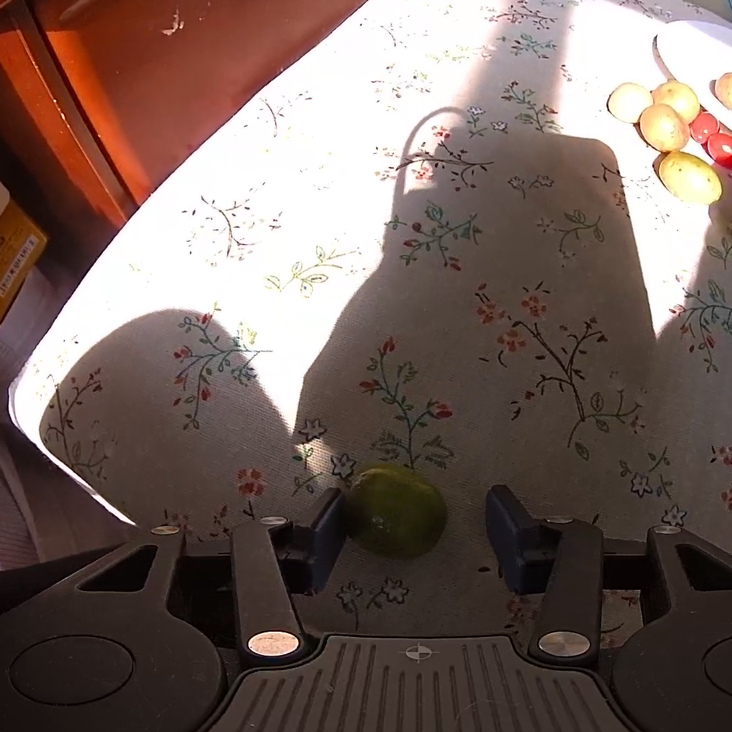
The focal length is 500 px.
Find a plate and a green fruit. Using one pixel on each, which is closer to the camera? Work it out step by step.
Plate: pixel (697, 51), depth ~ 29.3 cm
Green fruit: pixel (394, 513), depth ~ 14.1 cm
Comparison: 14.1 < 29.3
Answer: green fruit
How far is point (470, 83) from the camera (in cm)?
26.9
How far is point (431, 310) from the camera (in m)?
0.201
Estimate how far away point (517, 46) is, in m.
0.292
